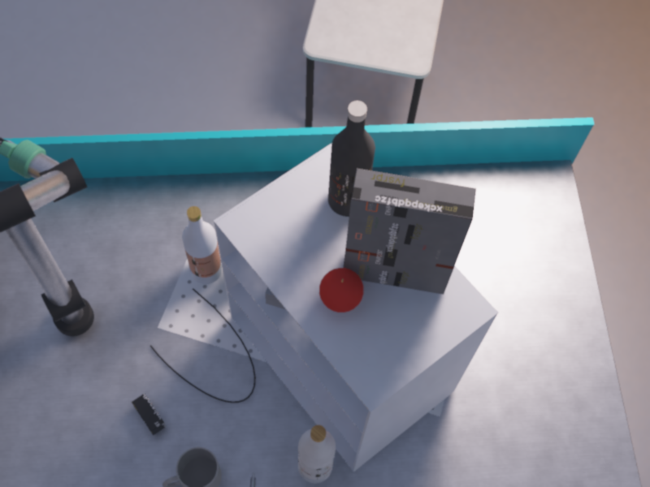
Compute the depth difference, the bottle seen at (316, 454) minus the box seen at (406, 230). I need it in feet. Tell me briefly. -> Close to 1.1 ft.
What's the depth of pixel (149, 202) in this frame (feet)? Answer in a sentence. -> It's about 7.3 ft away.
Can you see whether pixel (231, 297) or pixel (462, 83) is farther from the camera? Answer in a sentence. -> The more distant is pixel (462, 83).
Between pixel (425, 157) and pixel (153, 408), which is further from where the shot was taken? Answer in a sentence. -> The more distant is pixel (425, 157).
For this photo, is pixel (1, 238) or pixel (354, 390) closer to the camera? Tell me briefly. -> Pixel (354, 390), I think.
